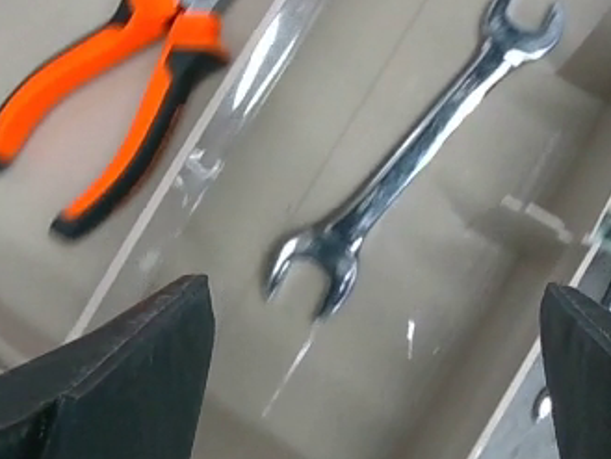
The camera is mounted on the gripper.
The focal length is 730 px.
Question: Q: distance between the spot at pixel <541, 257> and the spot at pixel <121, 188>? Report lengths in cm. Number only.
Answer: 19.0

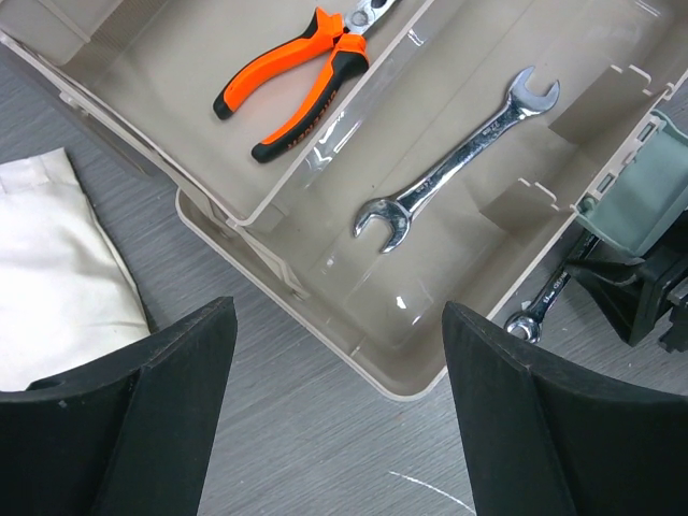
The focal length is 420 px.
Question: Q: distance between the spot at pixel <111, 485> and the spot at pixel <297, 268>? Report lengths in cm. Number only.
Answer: 31.1

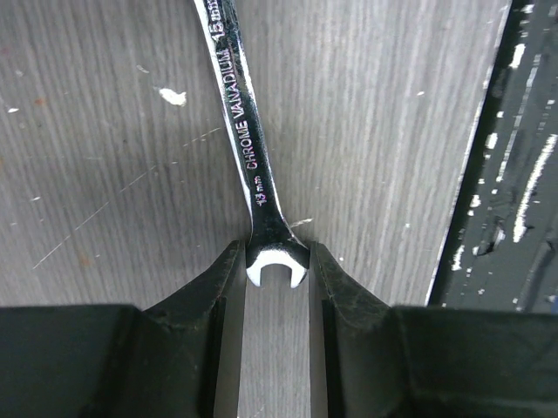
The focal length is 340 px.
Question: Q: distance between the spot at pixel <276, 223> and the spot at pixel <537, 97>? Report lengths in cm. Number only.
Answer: 11.1

